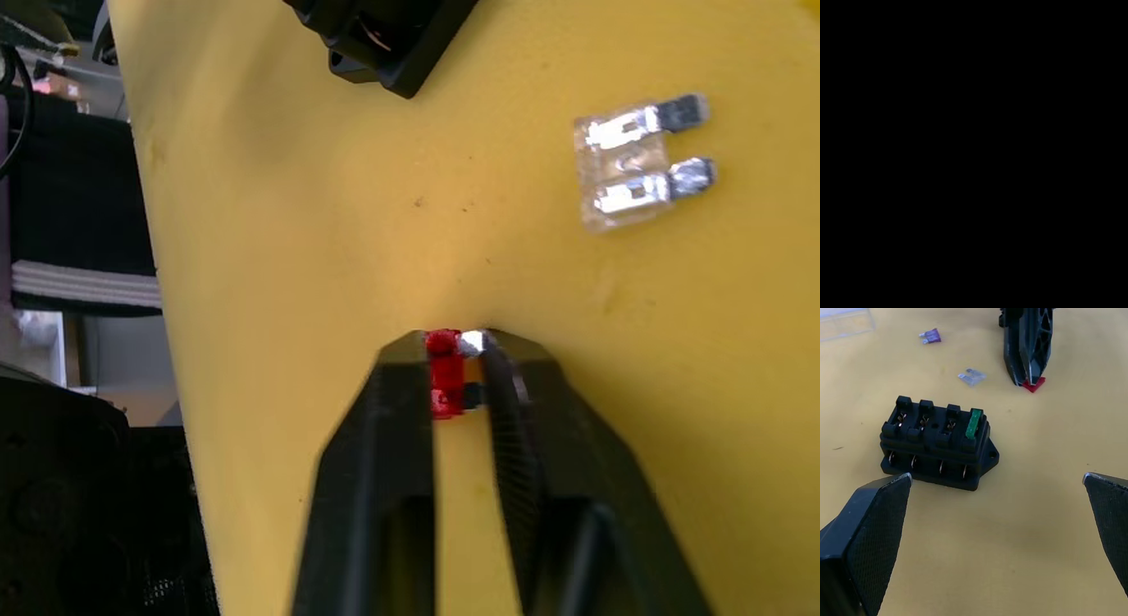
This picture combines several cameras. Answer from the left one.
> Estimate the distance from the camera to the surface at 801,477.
Approximately 6.0 centimeters.
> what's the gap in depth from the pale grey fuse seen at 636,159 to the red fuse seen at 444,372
Approximately 2.4 centimeters.
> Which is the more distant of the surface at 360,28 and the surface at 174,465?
The surface at 174,465.
